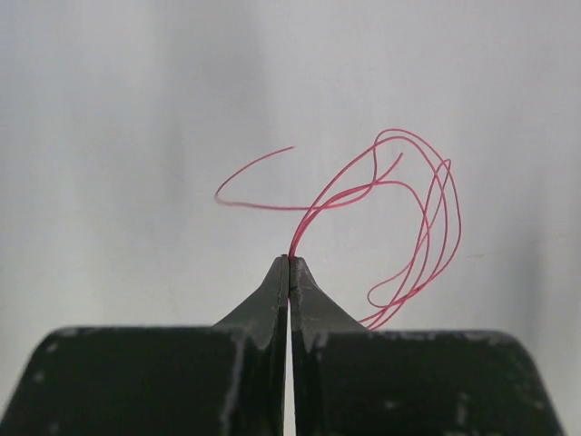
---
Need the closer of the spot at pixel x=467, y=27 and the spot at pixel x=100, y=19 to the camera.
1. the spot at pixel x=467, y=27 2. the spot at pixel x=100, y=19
2
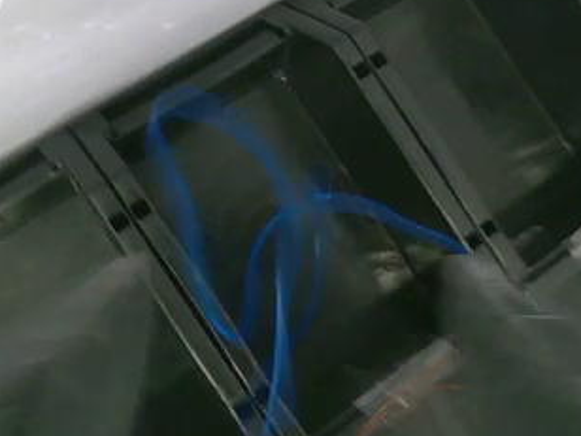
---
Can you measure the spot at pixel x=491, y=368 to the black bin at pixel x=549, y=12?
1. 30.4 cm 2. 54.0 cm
1
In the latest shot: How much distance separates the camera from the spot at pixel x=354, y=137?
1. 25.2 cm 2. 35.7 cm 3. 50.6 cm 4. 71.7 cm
2
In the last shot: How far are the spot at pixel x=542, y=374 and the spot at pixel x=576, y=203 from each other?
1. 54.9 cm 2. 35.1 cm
2
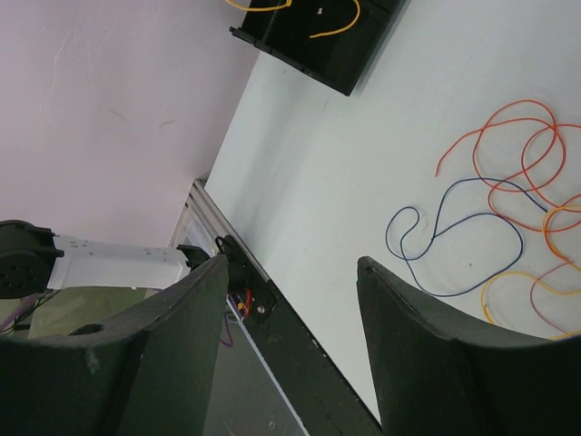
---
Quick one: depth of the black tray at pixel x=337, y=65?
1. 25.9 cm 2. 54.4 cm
2
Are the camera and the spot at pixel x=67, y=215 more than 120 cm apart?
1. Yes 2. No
2
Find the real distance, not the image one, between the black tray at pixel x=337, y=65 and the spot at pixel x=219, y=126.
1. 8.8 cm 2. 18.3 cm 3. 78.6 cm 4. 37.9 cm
4
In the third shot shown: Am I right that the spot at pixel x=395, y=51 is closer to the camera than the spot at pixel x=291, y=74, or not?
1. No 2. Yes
2
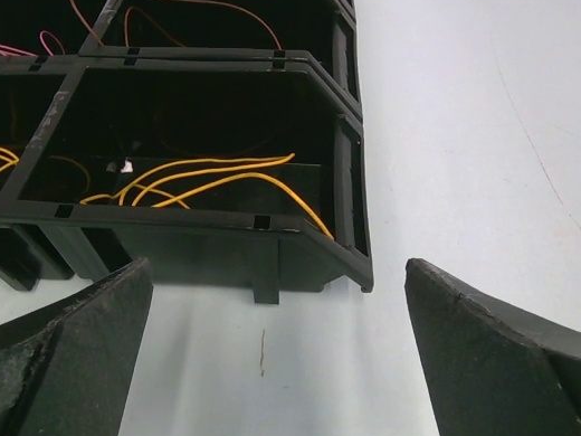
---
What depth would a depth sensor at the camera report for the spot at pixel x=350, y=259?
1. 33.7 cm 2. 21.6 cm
2
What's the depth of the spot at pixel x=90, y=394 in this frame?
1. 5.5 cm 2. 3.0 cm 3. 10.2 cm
3
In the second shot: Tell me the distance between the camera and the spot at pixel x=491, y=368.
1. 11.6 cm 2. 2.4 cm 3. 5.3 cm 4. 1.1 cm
1
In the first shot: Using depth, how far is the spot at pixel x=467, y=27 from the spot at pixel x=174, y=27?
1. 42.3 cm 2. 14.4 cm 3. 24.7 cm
3
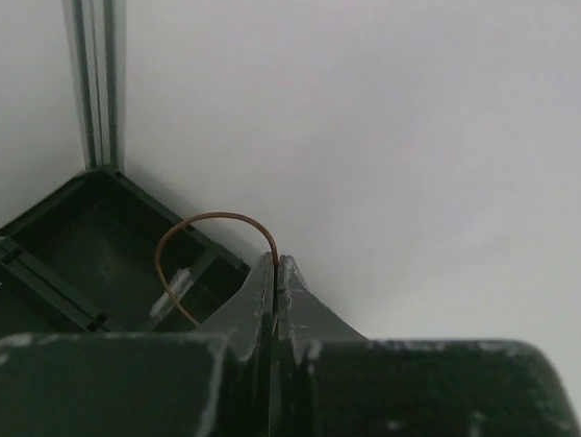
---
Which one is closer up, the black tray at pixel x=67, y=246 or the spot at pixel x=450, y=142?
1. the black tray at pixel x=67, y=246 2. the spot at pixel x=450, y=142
2
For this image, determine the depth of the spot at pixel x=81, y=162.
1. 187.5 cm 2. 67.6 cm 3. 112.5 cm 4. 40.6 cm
4
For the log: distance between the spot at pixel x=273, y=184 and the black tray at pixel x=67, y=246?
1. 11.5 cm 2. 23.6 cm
2
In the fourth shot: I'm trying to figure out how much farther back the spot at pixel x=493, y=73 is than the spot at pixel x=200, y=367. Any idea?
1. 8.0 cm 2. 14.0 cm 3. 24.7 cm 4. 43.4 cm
2
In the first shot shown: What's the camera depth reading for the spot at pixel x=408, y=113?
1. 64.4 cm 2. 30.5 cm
2
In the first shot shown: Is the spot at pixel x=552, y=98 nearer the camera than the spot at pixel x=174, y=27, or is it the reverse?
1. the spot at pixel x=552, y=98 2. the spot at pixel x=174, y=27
2
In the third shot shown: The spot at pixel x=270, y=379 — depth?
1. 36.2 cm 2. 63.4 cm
2
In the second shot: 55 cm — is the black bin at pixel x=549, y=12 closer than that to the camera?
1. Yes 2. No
1
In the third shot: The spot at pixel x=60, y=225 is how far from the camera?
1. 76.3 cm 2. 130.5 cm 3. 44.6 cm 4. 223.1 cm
1
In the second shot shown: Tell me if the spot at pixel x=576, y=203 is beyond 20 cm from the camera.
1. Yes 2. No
1
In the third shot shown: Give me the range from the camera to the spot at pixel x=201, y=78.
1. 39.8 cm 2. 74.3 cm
2
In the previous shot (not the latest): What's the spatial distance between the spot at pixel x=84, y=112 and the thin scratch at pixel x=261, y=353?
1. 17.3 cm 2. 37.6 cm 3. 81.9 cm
1
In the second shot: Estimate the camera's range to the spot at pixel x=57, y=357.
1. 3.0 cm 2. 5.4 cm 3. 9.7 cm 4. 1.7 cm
3
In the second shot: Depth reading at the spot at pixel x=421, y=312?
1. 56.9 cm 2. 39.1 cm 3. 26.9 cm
2
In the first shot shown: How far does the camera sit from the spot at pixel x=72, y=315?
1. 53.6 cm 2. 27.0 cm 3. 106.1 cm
2
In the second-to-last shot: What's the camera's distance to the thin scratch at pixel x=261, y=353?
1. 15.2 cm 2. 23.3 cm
2
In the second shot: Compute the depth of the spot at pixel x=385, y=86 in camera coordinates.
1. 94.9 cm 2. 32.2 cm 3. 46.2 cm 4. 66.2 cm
2
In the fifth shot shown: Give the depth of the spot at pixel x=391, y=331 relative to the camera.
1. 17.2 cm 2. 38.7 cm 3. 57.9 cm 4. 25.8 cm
2
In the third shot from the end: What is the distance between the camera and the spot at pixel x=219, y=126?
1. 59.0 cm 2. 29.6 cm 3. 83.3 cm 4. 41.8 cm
3
